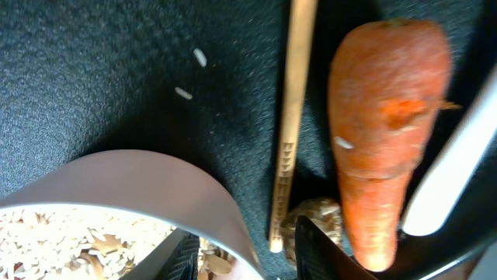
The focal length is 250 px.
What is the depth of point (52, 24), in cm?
8.6
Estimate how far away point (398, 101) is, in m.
0.072
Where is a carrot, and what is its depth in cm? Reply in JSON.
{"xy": [392, 63], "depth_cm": 7.0}
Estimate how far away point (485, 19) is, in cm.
9.1
